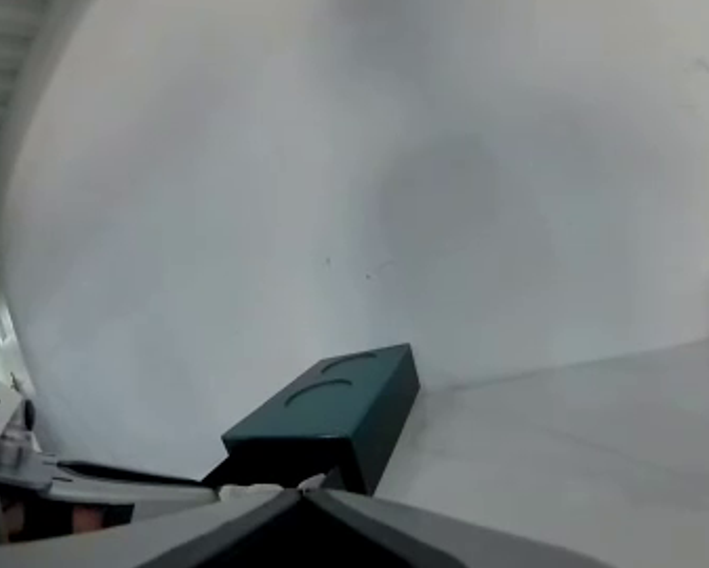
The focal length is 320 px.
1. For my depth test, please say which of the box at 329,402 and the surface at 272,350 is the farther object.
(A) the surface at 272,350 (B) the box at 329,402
A
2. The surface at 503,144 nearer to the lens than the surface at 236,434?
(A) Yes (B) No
B
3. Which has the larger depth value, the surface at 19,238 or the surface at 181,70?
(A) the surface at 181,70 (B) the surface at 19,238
B
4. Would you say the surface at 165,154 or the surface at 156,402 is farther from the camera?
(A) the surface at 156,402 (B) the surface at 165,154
A
